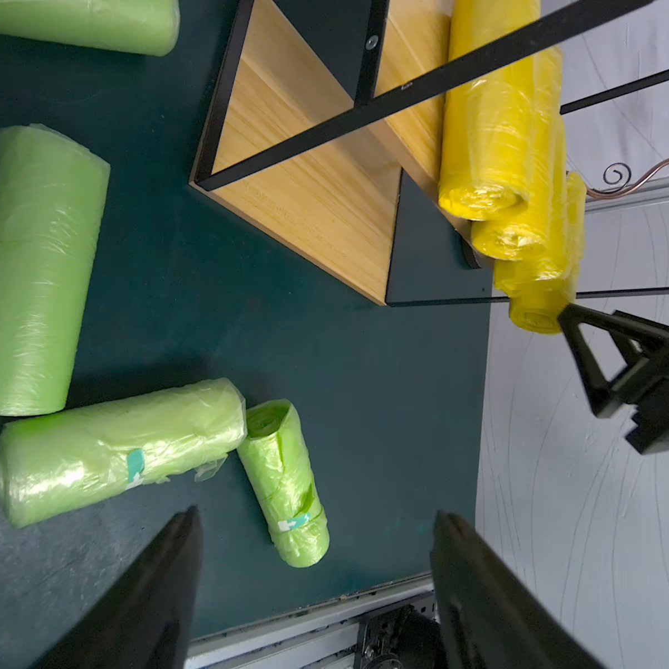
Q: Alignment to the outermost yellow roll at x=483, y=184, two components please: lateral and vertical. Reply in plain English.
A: In its own frame, the gripper should go toward the outermost yellow roll at x=483, y=184 by 8.9 cm to the right and 5.9 cm up.
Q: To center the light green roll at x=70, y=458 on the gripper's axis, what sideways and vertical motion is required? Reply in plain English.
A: The sideways and vertical offset from the gripper's axis to the light green roll at x=70, y=458 is 13.2 cm to the left and 6.1 cm down.
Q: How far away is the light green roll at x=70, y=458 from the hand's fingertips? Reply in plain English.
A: The distance separating the light green roll at x=70, y=458 from the fingertips is 16.8 cm.
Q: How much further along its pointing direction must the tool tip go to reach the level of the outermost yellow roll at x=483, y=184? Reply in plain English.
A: Depth-wise, along the approach, the outermost yellow roll at x=483, y=184 lies in front of the fingers by 15.2 cm.
